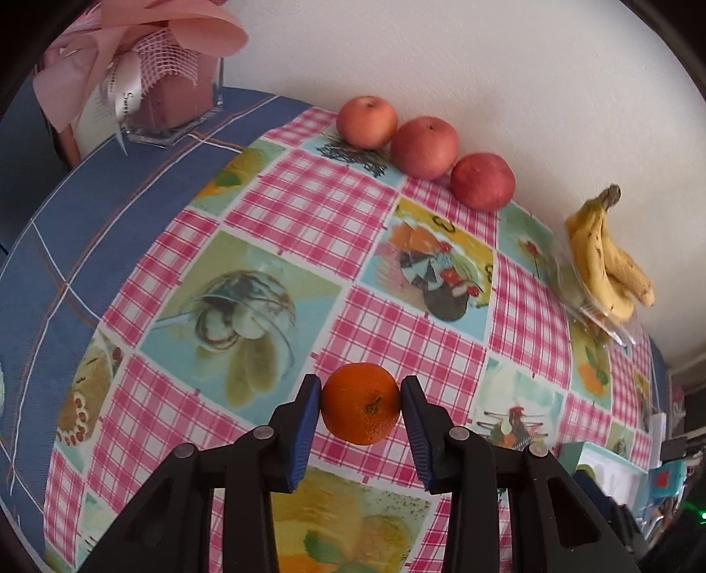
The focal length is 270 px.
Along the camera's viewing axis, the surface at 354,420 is 4.1 inches out.
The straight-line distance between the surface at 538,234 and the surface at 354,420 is 14.1 inches.
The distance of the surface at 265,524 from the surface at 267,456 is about 1.0 inches.
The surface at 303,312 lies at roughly 7.3 inches from the camera.
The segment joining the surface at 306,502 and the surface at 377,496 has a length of 1.8 inches.
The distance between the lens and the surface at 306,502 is 5.3 inches.
